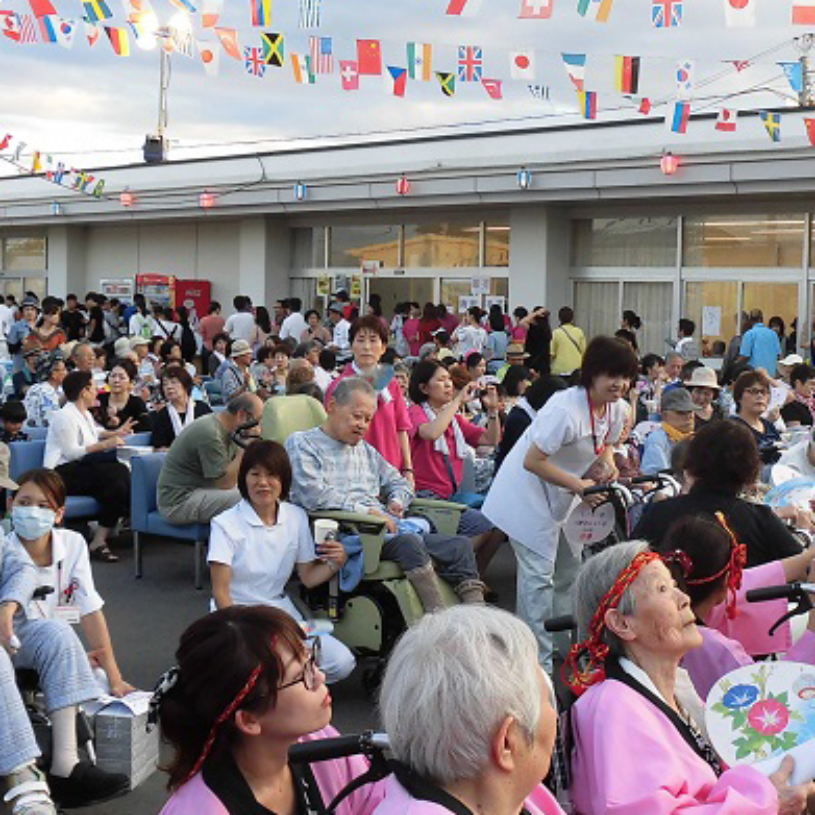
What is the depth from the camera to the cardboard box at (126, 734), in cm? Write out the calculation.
Edges: (133, 690), (133, 789)
True span across the line of sight ≈ 32.8 cm
Apparent span = 789 - 690 = 99 px
Focal length ≈ 1260 px
Depth = focal length · true span / apparent span = 1260 · 32.8 / 99 = 417.5 cm
